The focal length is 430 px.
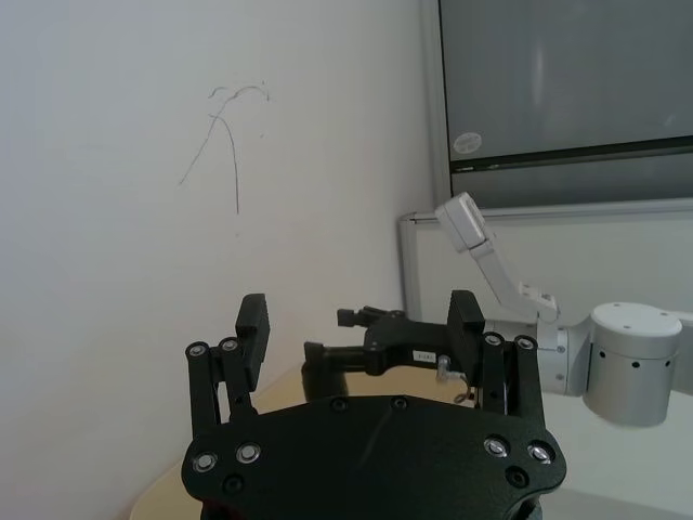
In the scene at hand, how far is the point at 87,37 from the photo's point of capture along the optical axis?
31.4 cm

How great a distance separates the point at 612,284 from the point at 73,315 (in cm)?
90.6

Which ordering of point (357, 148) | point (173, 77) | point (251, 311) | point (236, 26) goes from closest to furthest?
point (251, 311) < point (173, 77) < point (236, 26) < point (357, 148)

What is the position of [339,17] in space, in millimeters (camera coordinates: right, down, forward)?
(-9, -373, 647)

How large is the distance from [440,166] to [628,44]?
1.726 feet

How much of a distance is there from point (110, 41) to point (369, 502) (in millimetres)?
378

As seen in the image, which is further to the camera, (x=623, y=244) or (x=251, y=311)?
(x=623, y=244)

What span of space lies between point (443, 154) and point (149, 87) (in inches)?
39.13

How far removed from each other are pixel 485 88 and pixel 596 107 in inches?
11.20

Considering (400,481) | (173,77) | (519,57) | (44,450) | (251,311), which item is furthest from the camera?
(519,57)

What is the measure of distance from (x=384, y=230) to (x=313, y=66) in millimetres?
396

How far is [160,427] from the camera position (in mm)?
433

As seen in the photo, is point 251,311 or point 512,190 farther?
point 512,190

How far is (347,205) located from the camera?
729 millimetres

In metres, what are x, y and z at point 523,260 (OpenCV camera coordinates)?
(0.381, -0.002, 0.909)

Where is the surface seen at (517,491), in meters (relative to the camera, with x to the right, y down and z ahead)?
(0.039, 0.052, 0.096)

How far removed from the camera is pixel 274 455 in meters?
0.11

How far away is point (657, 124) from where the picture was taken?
1033 millimetres

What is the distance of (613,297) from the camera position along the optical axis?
85.0cm

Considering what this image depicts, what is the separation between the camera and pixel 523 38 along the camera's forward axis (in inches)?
43.78

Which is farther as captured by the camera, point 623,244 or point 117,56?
point 623,244

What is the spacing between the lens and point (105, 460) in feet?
1.24

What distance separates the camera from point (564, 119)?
1117 mm
